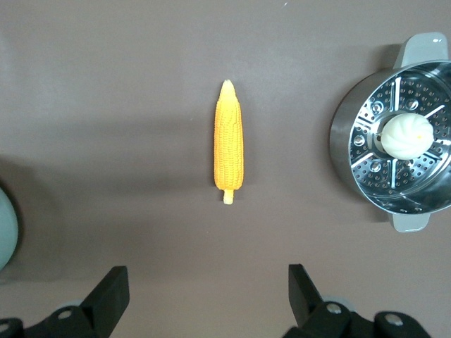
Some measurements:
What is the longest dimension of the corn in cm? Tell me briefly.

Judging from the image, the corn is about 20.4cm long.

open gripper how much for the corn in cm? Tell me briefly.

Edge to edge, the corn spans 4.5cm.

